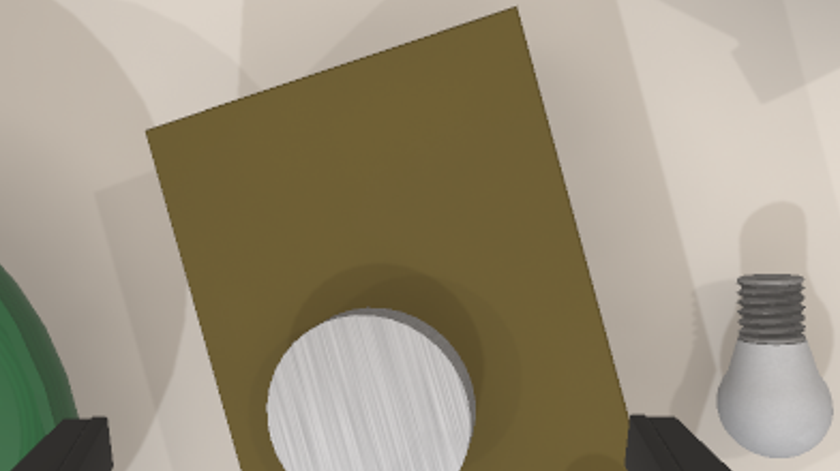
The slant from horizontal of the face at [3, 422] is 0 deg.
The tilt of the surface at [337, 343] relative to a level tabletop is 0 deg.
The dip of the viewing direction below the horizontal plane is 80 deg.
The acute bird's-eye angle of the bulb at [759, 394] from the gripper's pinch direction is 87 deg.
